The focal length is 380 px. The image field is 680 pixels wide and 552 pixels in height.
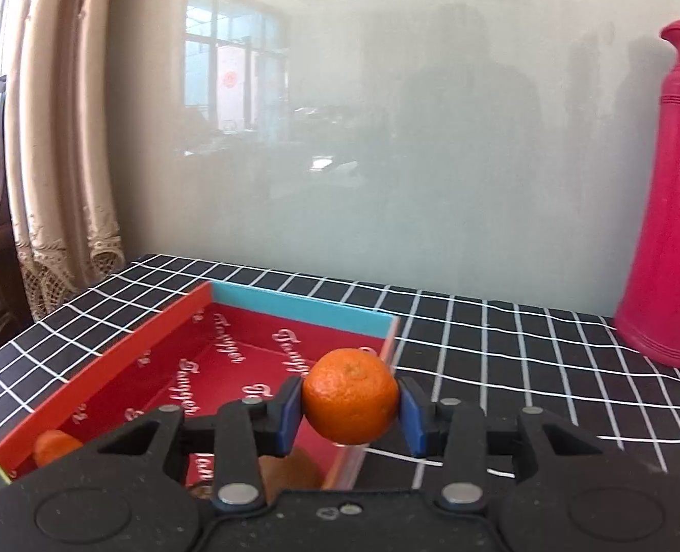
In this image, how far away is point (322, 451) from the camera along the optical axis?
0.731 feet

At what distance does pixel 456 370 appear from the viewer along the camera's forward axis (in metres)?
0.304

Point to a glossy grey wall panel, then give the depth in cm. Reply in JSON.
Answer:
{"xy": [412, 153], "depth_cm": 43.0}

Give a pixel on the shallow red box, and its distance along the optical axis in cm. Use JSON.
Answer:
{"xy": [121, 357], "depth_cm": 22.3}

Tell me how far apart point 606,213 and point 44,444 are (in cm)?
56.0

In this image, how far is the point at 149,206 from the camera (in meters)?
0.583

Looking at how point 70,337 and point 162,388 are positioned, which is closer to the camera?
point 162,388

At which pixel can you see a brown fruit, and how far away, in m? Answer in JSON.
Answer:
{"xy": [291, 471], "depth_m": 0.143}

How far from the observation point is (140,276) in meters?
0.467

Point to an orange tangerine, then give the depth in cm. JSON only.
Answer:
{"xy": [349, 396], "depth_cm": 10.9}

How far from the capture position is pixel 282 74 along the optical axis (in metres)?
0.441

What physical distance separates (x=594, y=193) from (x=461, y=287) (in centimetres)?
21.0

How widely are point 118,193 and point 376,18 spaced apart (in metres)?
0.519

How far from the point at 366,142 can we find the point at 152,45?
0.400 m

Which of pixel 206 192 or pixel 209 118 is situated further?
pixel 206 192

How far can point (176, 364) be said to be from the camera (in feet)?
0.925

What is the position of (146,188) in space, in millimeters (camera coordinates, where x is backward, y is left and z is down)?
(-572, 326, -151)

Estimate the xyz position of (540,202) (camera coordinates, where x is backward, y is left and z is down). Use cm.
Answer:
(-39.8, -23.5, -8.9)

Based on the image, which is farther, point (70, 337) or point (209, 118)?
point (209, 118)

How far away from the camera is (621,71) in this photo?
304 millimetres

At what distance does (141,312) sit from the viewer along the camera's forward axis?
377mm
